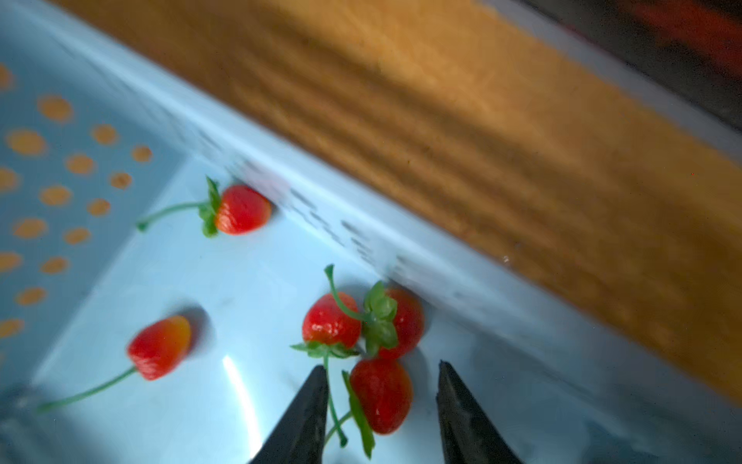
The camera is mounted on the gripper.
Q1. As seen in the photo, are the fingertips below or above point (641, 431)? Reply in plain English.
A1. In the photo, the fingertips are above point (641, 431).

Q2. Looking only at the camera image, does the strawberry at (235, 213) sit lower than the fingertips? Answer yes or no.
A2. No.

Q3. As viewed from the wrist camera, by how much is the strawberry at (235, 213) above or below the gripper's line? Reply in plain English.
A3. 42 millimeters up relative to the gripper axis.

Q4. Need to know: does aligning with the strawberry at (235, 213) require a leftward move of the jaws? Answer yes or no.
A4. Yes.

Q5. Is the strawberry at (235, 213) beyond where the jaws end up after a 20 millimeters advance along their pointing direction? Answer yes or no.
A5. Yes.

